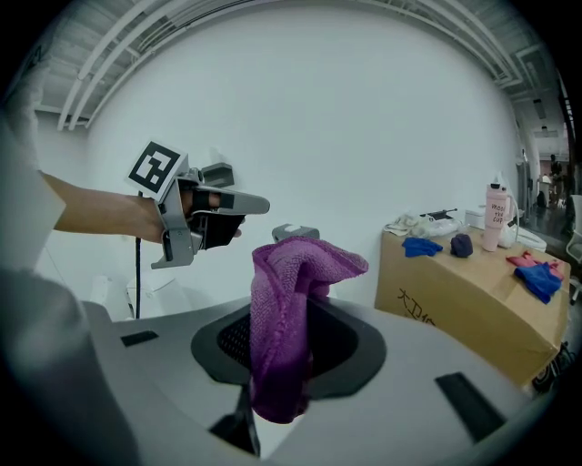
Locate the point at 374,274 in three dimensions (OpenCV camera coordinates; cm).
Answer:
(45.7, 24.1, 67.8)

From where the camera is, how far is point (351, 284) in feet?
2.284

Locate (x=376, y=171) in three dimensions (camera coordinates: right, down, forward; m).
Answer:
(0.378, -0.267, 0.533)

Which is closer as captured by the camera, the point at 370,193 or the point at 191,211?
the point at 191,211

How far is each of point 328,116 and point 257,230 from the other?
0.596 metres

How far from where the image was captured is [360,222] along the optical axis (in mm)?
601

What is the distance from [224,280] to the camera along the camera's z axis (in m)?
0.684

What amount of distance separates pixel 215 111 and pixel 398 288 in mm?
1150

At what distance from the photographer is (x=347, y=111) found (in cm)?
46.9

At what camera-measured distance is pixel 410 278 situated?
1.329ft

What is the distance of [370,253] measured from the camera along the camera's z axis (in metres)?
0.644

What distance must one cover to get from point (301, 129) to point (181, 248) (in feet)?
1.961

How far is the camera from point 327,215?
597 mm

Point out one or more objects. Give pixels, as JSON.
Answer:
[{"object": "toilet brush", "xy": [296, 233]}, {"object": "cardboard box", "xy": [465, 291]}, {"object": "purple cloth", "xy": [294, 300]}]

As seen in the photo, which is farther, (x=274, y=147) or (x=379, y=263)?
(x=379, y=263)

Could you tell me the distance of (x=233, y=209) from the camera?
0.180m

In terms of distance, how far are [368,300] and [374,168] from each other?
2.431 ft

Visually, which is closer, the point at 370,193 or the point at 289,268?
the point at 289,268
